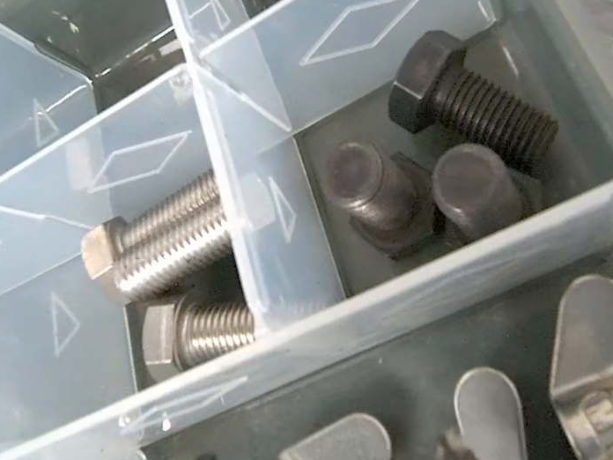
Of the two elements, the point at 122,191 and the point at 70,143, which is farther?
the point at 122,191

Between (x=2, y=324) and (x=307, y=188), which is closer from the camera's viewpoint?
(x=2, y=324)

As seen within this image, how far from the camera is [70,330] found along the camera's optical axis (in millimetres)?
177

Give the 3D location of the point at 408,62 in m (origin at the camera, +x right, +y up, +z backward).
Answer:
(0.026, 0.041, -0.147)

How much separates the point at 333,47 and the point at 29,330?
10.5cm

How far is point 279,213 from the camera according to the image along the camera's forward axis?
0.486ft

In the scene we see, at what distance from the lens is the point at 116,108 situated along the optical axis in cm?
14.4

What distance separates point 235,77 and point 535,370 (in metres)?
0.098

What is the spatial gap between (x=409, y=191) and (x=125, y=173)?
0.082 metres

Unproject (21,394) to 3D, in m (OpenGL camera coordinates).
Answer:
(-0.069, -0.036, -0.155)

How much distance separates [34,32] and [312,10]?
0.116 m

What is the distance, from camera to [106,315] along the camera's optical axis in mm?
191

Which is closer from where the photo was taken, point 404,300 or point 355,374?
point 404,300

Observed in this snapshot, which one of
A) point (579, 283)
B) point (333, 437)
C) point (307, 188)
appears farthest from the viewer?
point (307, 188)

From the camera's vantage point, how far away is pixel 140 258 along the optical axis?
17.1 cm

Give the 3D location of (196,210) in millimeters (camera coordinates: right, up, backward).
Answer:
(-31, 6, -171)

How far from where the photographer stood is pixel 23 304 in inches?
6.45

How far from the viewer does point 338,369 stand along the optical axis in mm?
168

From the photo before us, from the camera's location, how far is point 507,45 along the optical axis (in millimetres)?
158

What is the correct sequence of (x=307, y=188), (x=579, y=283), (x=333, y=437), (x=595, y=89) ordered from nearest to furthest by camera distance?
(x=595, y=89) < (x=579, y=283) < (x=333, y=437) < (x=307, y=188)

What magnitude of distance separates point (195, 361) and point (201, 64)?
0.075 meters

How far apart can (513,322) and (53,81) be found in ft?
0.549

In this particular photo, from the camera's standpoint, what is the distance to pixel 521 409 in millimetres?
147
